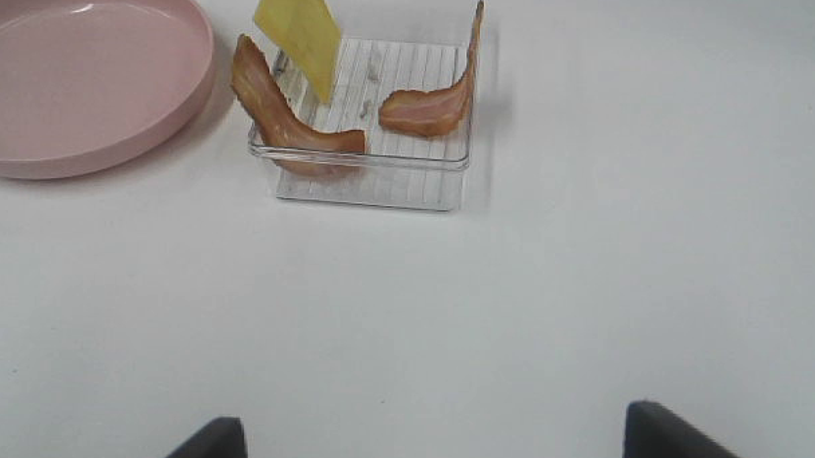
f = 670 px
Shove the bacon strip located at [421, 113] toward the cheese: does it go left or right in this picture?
left
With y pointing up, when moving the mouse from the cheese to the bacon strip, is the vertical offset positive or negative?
negative
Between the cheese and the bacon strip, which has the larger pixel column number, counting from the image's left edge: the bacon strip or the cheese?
the bacon strip
